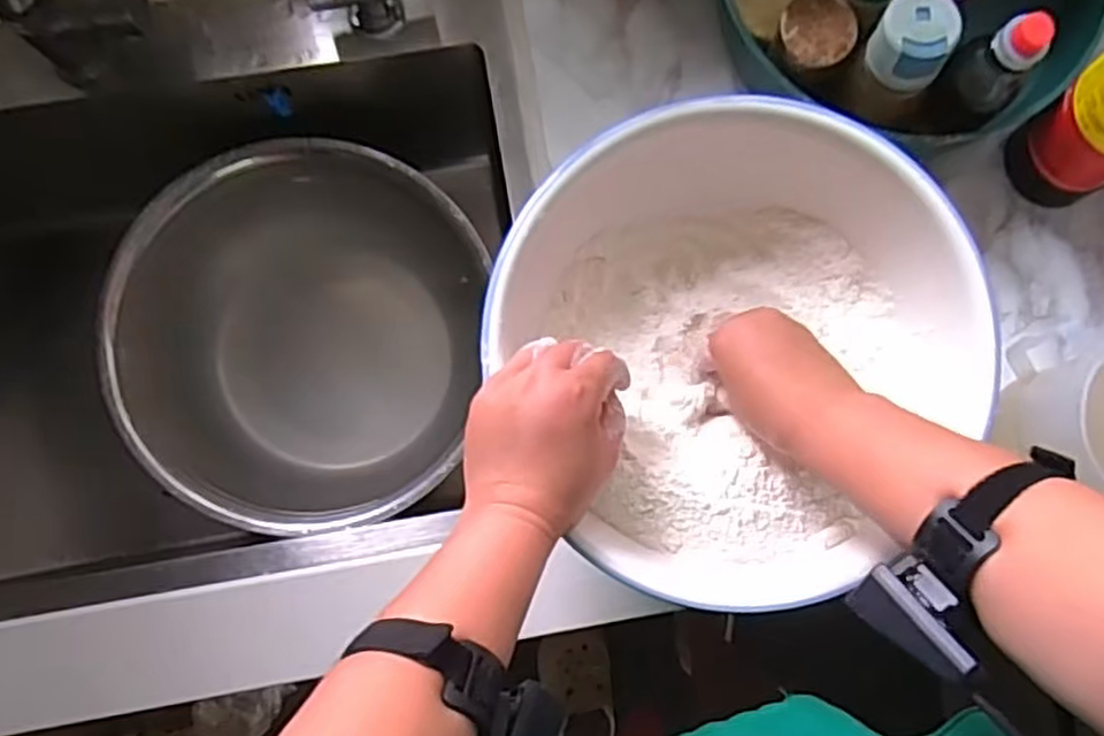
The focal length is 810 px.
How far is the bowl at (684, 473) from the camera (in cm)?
55.9
